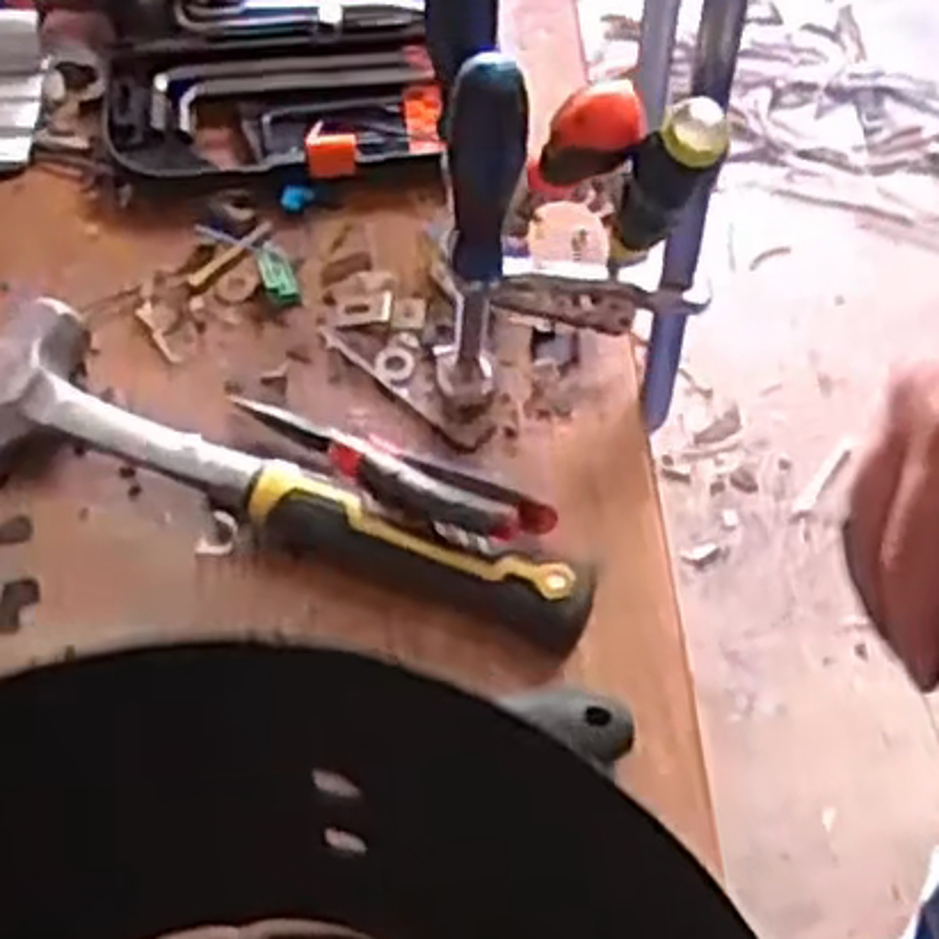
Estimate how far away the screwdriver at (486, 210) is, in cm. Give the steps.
Edges: (480, 52), (480, 373)
True size parallel to the image plane ≈ 13.9 cm
Apparent size = 373 - 52 = 321 px
Focal length ≈ 1390 px
Distance from the camera = focal length * true size / apparent size = 1390 * 13.9 / 321 = 60.2 cm
